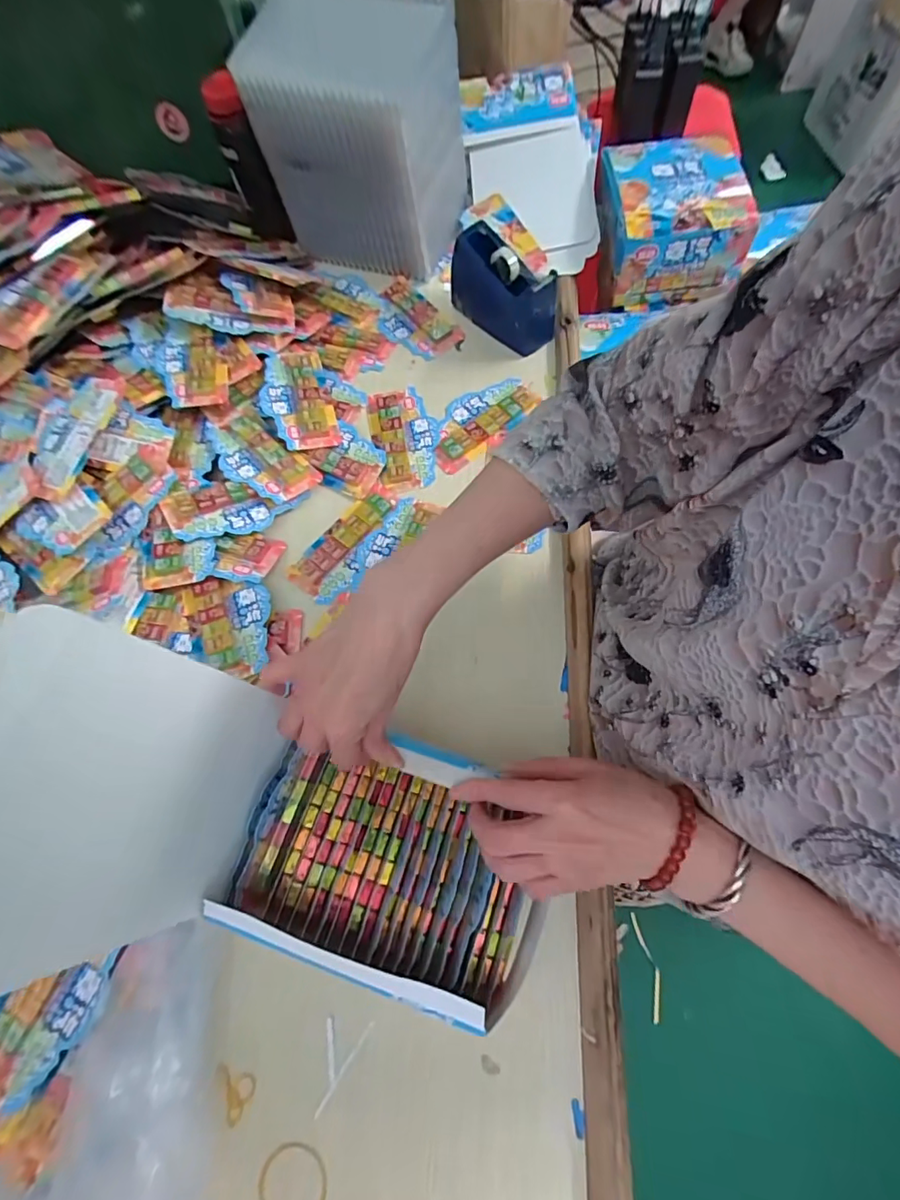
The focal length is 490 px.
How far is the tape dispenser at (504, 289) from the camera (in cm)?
57.7
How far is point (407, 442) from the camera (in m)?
0.561
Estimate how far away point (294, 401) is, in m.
0.572
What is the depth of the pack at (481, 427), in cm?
56.3
